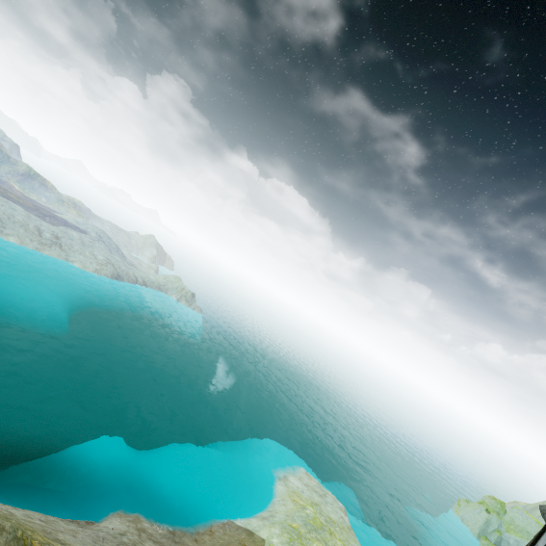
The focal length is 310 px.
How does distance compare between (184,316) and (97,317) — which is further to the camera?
(184,316)

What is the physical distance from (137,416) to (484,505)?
44712 millimetres

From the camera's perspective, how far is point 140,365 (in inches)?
1925

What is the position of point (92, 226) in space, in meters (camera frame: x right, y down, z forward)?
(-32.40, -8.25, 55.83)

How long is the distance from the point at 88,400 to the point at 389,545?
106 ft

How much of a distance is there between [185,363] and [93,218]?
4881 centimetres

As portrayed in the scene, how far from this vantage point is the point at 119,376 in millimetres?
42868

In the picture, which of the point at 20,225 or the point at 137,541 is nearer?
the point at 137,541

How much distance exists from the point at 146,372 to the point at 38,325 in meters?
19.9

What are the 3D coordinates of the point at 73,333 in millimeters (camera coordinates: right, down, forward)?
(-25623, 7851, 39915)

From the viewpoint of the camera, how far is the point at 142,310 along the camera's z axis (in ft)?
180

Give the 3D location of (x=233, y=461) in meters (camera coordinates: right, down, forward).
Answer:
(-3.03, 14.54, 23.73)

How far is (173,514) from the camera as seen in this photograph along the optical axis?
51.6 feet

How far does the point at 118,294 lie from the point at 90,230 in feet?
45.6

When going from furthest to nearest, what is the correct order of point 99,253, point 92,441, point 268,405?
point 268,405 > point 99,253 > point 92,441

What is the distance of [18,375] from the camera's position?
3000 cm

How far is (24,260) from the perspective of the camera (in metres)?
37.1

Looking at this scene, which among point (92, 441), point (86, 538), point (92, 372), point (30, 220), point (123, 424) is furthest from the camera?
point (30, 220)

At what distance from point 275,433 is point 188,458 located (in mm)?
38636

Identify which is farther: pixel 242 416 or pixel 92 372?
pixel 242 416

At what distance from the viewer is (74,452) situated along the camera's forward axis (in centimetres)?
1771

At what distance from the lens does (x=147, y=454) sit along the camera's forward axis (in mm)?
20441

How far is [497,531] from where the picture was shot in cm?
3525
